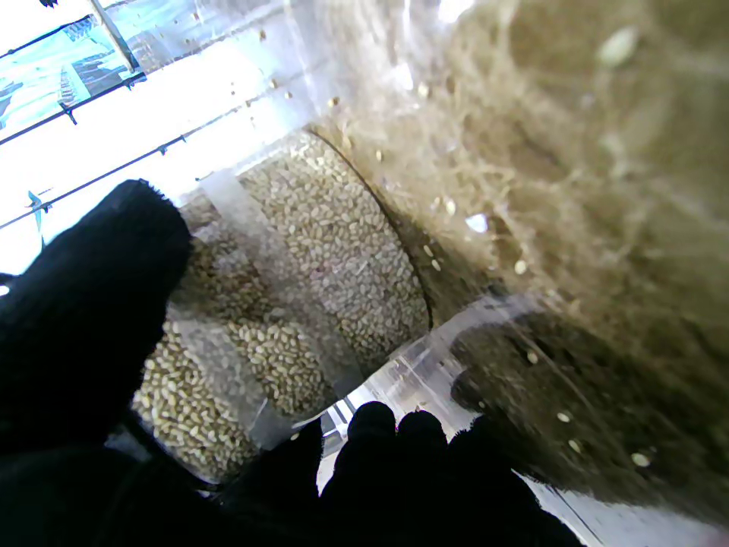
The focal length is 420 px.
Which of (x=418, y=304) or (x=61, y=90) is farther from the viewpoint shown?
(x=61, y=90)

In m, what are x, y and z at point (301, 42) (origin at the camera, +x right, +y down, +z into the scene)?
(-0.015, -0.053, 0.095)

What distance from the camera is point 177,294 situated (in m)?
0.087

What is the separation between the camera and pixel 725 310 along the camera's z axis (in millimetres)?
45

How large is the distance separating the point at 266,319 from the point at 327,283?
1.7cm

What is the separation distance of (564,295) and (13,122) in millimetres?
3092

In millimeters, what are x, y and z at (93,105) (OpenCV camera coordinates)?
(-1511, -933, 2220)

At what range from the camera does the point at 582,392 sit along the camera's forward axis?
0.078m

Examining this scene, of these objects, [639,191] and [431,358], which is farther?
[431,358]

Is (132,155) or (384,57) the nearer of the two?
(384,57)

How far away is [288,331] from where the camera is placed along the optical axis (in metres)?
0.096

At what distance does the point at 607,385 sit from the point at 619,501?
38mm

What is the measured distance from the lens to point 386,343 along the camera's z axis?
10.9cm

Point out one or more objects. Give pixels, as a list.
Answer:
- grain-filled clear jar [303,282]

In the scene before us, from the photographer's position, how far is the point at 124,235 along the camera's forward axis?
7.0 cm

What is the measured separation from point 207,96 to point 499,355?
0.668 feet

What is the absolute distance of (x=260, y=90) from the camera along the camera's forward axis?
0.457 ft

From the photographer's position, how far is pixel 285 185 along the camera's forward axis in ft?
0.327
